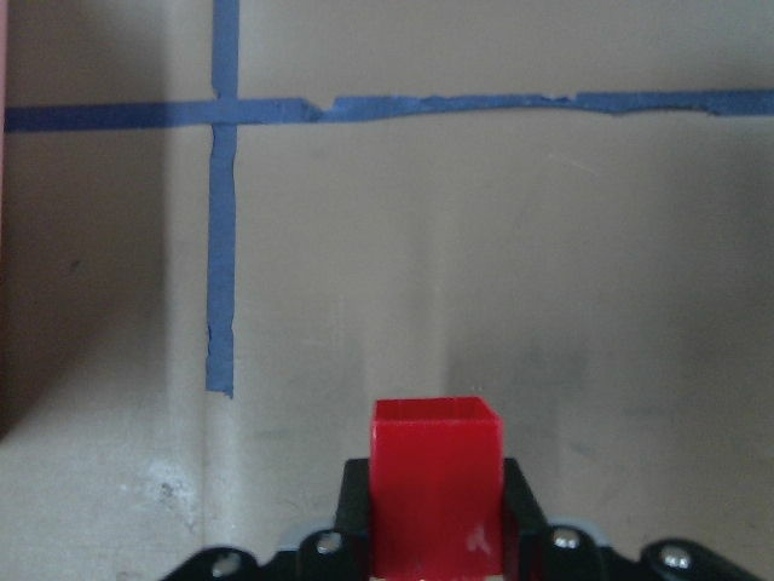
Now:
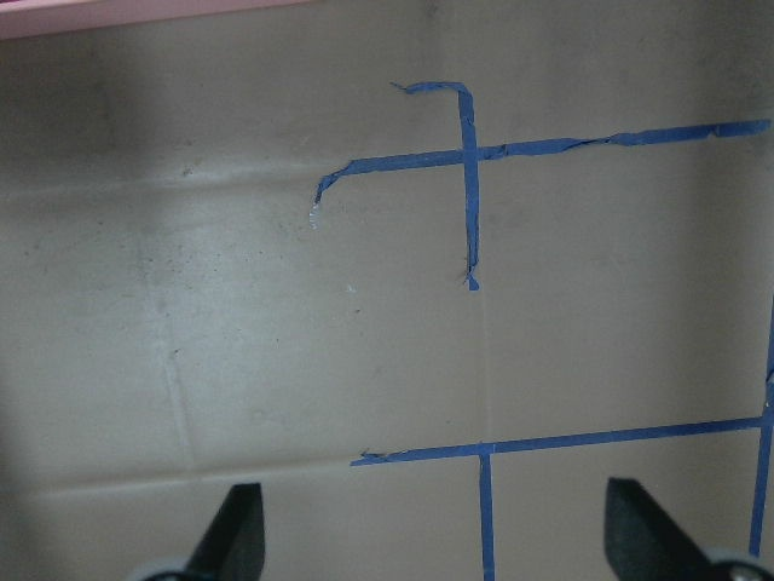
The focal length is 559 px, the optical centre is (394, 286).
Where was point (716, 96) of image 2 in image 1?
out of view
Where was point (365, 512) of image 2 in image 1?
out of view
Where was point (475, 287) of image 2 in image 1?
out of view
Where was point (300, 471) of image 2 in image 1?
out of view
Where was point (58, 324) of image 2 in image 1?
out of view
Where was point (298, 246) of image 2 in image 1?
out of view
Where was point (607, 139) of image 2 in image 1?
out of view
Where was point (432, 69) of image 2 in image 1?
out of view
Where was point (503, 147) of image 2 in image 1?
out of view
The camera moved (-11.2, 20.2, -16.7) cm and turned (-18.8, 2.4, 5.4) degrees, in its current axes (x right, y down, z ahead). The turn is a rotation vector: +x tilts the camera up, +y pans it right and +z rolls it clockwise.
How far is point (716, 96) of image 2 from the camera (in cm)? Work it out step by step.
Match in image 1: out of view, so can't triangulate
Depth ≈ 40.0 cm
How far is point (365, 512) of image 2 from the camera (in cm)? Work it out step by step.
Match in image 1: out of view, so can't triangulate
Depth ≈ 48.5 cm
